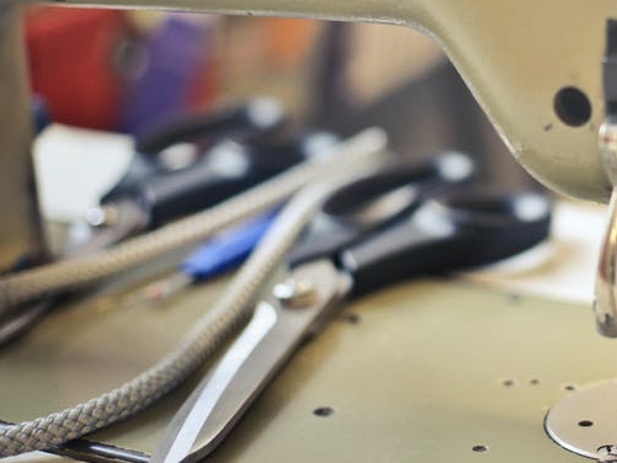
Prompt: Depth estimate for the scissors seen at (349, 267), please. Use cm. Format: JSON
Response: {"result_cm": 82.8}

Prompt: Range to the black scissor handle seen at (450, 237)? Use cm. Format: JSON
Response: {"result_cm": 85.3}

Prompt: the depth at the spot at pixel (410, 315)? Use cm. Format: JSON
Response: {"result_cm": 81.5}

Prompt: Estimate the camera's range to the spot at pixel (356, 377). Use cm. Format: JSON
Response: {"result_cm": 76.3}

